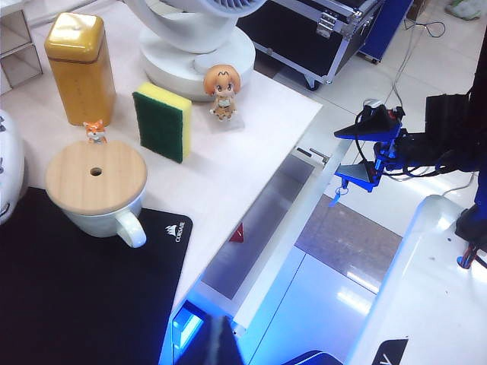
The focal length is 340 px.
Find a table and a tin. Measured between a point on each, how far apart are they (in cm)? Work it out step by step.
Table: pixel (251, 144), depth ≈ 56.7 cm
Tin: pixel (79, 68), depth ≈ 45.4 cm
Gap in the image plane ≈ 24.1 cm
Depth gap = 56.7 - 45.4 = 11.3 cm
Distance = √(gap in the image plane² + depth gap²) = √(24.1² + 11.3²) = 26.6 cm
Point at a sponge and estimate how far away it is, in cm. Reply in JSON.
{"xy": [162, 121], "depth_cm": 46.8}
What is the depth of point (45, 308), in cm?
36.9
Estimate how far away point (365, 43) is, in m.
2.014
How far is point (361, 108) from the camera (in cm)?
183.5
